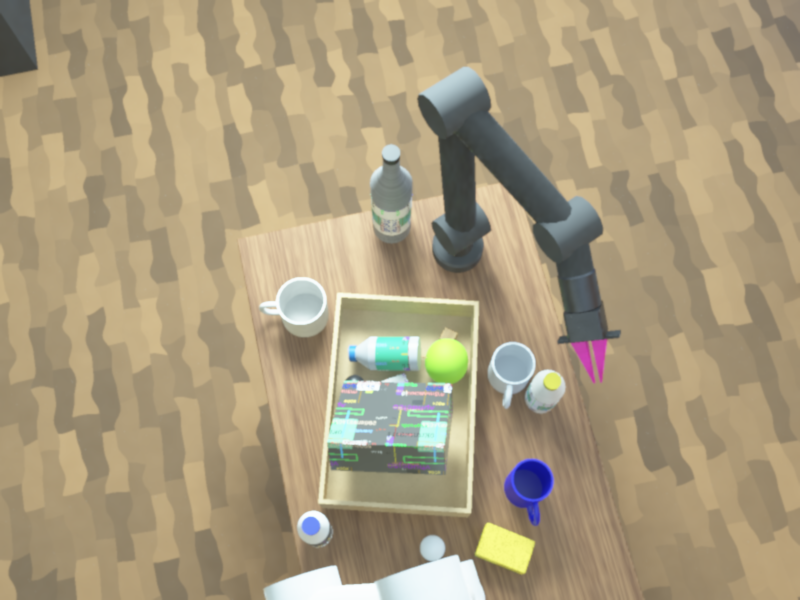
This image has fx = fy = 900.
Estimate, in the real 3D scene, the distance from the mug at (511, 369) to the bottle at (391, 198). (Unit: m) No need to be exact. ~0.4 metres
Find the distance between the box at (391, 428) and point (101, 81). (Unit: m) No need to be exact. ~1.7 metres
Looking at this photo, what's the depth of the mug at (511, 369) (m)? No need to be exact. ~1.7 metres
